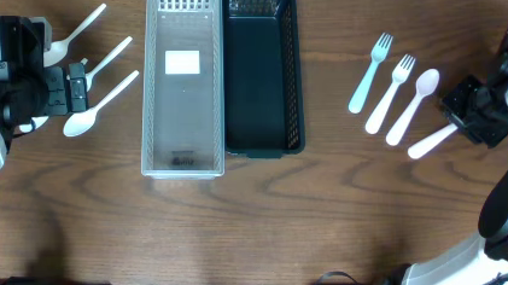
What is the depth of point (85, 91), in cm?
72.9
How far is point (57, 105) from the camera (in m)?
0.715
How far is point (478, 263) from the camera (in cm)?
53.5
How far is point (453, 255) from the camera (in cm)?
60.0
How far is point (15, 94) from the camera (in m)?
0.571
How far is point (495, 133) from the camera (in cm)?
81.4
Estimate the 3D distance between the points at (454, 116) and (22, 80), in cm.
63.2
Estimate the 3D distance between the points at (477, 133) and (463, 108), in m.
0.042
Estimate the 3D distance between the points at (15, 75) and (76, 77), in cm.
9.0
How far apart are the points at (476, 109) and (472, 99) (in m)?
0.015
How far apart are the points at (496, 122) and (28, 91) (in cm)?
64.1
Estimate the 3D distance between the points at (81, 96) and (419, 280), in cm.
47.5
